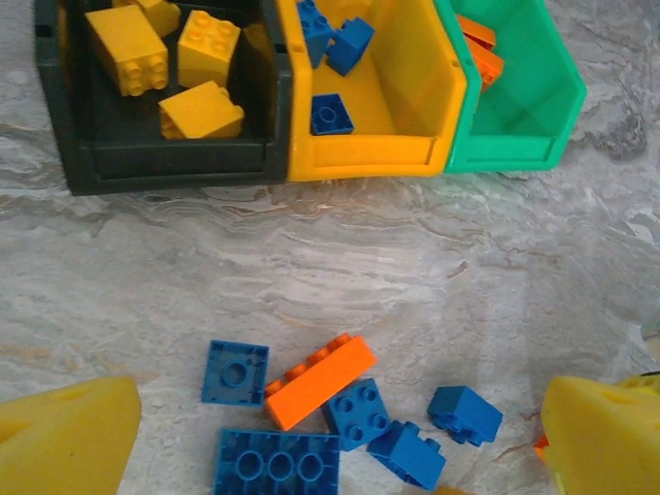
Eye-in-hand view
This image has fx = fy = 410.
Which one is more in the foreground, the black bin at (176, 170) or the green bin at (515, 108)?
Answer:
the black bin
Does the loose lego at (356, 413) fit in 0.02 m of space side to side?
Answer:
no
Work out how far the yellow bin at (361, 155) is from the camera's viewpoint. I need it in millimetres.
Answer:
about 269 mm
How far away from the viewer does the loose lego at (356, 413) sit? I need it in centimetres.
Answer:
about 23.1 cm
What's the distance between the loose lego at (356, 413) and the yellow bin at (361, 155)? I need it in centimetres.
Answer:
about 16.1 cm
